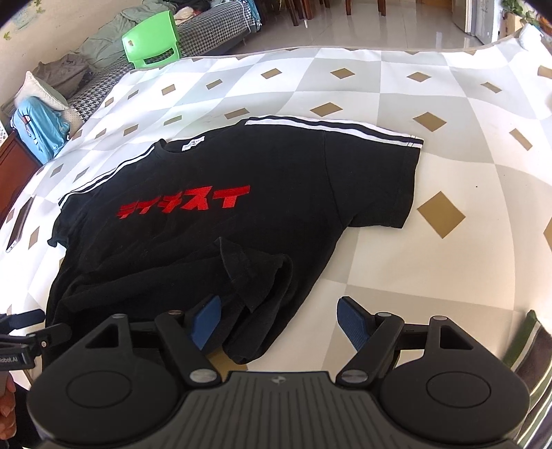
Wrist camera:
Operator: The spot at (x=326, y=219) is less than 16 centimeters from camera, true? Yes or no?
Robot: no
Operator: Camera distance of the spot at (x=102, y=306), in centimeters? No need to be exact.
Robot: Approximately 20 centimeters.
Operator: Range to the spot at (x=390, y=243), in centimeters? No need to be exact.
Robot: 22 centimeters from the camera.
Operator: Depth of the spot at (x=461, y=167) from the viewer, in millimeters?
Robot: The spot at (x=461, y=167) sits about 244 millimeters away.
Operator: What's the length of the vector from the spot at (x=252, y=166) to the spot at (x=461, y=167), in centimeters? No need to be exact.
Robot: I'd say 26 centimeters.
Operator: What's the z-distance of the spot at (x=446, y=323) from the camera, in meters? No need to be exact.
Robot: The spot at (x=446, y=323) sits about 0.08 meters away.
